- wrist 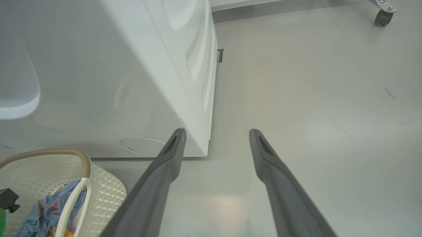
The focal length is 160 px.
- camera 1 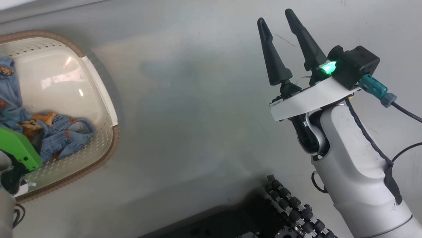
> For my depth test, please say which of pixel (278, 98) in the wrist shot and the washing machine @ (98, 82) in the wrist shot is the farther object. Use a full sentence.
Of pixel (278, 98) in the wrist shot and the washing machine @ (98, 82) in the wrist shot, the more remote from the camera is pixel (278, 98) in the wrist shot.
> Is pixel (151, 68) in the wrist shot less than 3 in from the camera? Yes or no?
no
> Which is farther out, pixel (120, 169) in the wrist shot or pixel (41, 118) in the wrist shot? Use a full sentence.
Depth comparison of pixel (120, 169) in the wrist shot and pixel (41, 118) in the wrist shot: the farther is pixel (120, 169) in the wrist shot.
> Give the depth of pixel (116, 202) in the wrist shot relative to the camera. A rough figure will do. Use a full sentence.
The distance between the lens and pixel (116, 202) in the wrist shot is 12 in.
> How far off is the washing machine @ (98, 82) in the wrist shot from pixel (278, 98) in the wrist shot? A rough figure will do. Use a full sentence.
From pixel (278, 98) in the wrist shot to the washing machine @ (98, 82) in the wrist shot it is 16 in.
